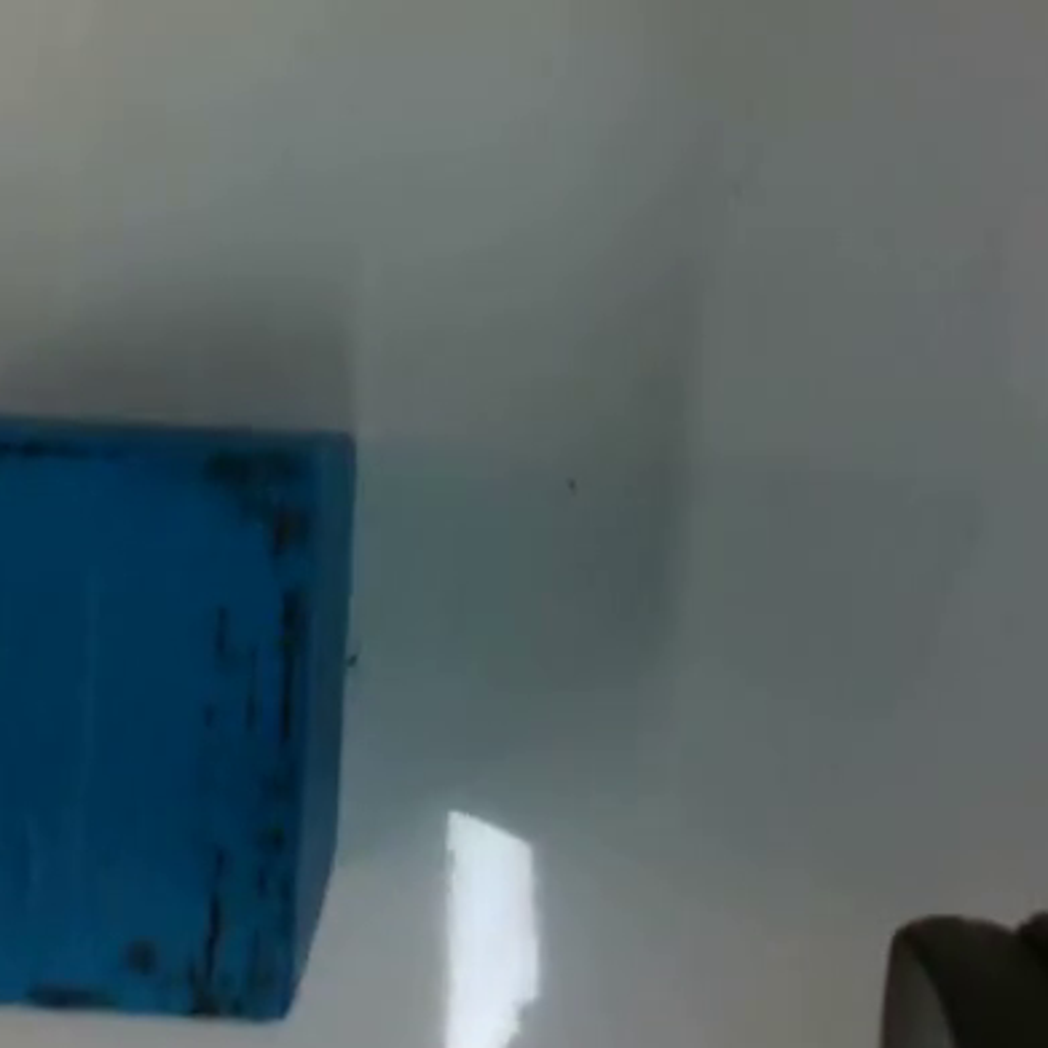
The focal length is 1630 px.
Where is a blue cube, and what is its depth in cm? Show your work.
Position in the image: (44, 649)
Edges: (24, 1001), (52, 426)
Apparent size = √((52 − 24)² + (1001 − 426)²) = 576 px
Real size ≈ 4.9 cm
Distance = focal length × real size / apparent size = 1630 × 4.9 / 576 = 13.9 cm
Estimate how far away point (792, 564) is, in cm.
18.1
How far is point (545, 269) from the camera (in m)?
0.180
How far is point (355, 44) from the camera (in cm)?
18.0
